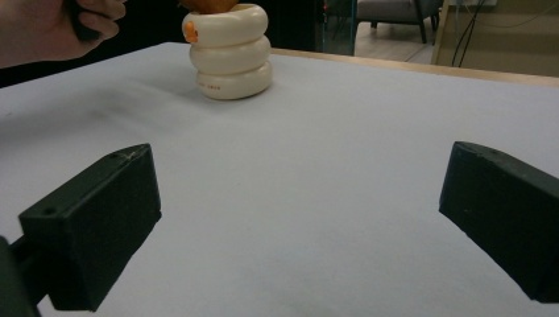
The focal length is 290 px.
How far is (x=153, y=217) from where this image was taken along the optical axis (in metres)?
0.087

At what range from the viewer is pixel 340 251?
16.8 cm

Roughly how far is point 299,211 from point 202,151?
0.407 feet

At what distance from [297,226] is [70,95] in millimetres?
434

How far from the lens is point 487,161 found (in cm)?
7.3

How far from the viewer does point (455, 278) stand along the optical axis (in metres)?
0.148

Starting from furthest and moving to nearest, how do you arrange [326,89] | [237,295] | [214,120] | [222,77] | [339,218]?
[326,89] → [222,77] → [214,120] → [339,218] → [237,295]

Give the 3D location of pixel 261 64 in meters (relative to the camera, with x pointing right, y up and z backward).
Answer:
(-0.021, 0.117, -0.357)

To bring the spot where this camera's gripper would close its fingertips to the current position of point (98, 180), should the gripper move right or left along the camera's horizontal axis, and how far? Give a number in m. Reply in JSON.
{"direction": "left", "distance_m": 0.051}

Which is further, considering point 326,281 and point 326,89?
point 326,89

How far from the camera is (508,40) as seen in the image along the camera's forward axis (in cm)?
118.7

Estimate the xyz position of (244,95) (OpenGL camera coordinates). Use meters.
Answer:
(-0.043, 0.078, -0.360)

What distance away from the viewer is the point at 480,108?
29.1 cm

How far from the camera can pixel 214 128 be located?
30.8 cm

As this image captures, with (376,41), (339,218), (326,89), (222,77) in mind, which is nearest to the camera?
(339,218)

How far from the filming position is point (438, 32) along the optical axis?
4.472ft

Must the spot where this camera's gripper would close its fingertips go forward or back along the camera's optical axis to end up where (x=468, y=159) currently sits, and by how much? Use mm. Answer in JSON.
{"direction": "back", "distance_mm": 34}

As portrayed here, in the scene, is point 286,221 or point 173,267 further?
point 286,221

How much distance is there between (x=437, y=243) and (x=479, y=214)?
0.341 feet

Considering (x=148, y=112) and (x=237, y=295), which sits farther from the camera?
(x=148, y=112)

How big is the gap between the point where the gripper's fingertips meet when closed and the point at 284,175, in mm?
120

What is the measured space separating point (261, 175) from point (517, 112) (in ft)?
0.843

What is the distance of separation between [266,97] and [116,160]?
0.301 meters

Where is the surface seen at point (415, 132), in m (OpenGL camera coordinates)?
(0.128, 0.024, -0.266)

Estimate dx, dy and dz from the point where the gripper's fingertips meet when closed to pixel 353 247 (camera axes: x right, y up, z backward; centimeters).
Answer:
(3.5, -4.6, -5.7)

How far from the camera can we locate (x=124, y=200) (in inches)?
2.88

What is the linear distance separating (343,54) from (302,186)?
1.987m
